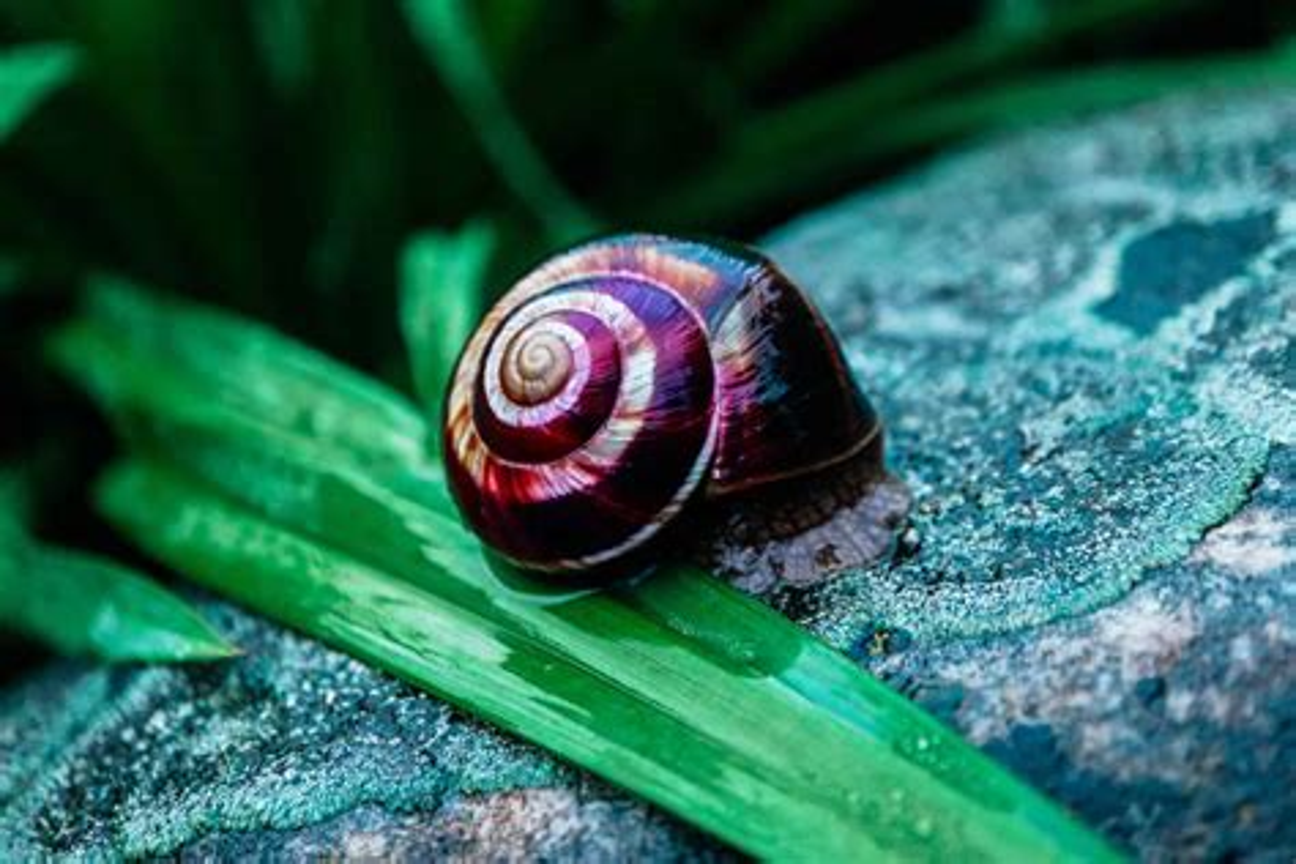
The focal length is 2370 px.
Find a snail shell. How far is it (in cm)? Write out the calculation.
Position in the image: (641, 395)
Opposite edges: (449, 460), (827, 334)
Apparent size = √((827 - 449)² + (460 - 334)²) = 398 px
Physical size ≈ 3.0 cm
Depth = focal length × physical size / apparent size = 2370 × 3.0 / 398 = 17.9 cm
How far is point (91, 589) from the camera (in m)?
0.206
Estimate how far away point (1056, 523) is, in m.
0.177
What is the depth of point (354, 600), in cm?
18.6
